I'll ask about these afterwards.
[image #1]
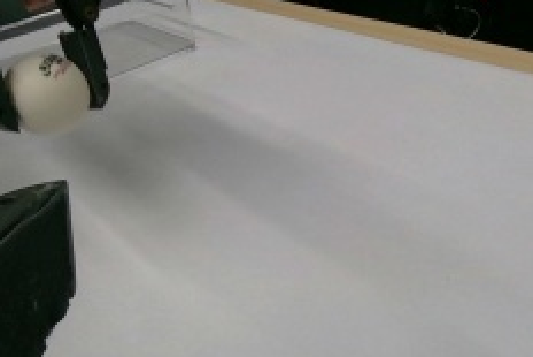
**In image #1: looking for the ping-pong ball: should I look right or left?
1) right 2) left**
2)

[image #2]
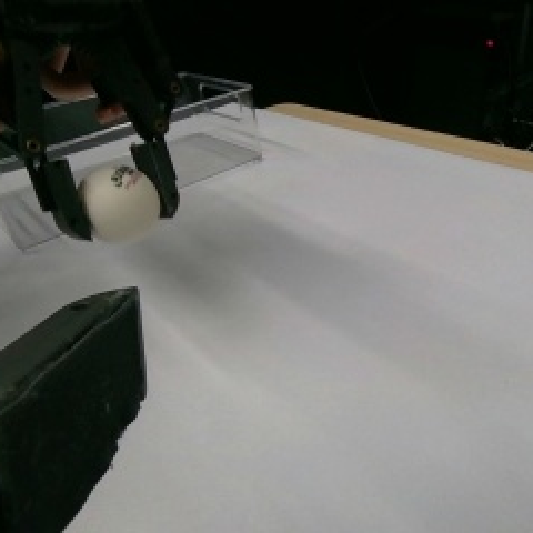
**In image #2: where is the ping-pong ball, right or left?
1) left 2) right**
1)

